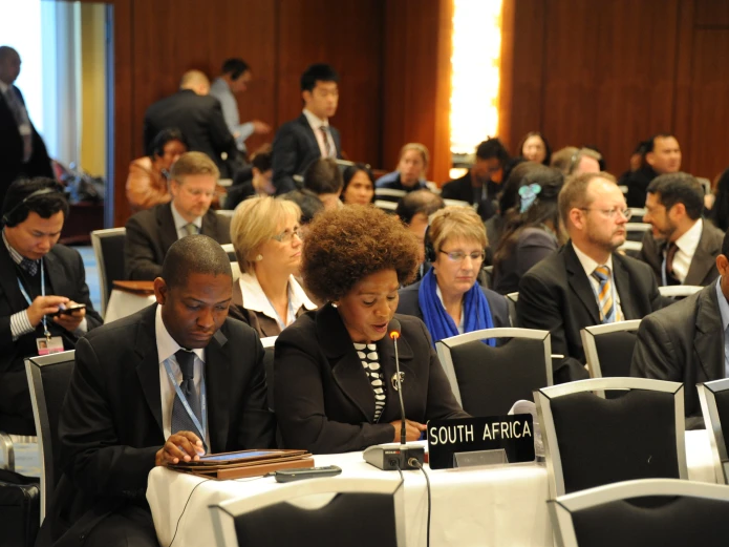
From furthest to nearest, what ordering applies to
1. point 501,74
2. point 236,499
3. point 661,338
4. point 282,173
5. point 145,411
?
point 501,74, point 282,173, point 661,338, point 145,411, point 236,499

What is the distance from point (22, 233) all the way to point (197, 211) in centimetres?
296

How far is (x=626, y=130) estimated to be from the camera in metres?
21.6

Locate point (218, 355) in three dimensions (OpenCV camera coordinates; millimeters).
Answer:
(-402, 226, 5309)

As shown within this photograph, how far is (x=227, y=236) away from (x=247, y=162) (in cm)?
871

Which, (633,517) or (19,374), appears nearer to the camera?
(633,517)

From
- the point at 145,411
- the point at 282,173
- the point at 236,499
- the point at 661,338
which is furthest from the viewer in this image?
the point at 282,173

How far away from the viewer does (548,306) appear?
313 inches

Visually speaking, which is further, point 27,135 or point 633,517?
point 27,135

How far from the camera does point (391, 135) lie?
21949 millimetres

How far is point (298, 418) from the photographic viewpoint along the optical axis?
5383 millimetres

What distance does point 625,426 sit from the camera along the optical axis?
511cm

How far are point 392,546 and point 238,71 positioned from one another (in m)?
15.8

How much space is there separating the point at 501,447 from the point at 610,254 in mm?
3368

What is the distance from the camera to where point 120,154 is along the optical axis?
64.0 ft

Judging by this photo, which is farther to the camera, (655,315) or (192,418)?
(655,315)

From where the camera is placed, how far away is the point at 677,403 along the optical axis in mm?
5175

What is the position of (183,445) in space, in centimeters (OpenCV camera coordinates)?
(-44, 42, 468)

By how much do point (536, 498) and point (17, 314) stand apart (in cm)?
294

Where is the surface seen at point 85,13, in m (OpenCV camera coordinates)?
(-3.55, -3.31, 24.50)

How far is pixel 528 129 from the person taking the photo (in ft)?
69.4

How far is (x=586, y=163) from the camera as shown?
1400cm

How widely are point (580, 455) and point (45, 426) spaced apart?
1636 millimetres
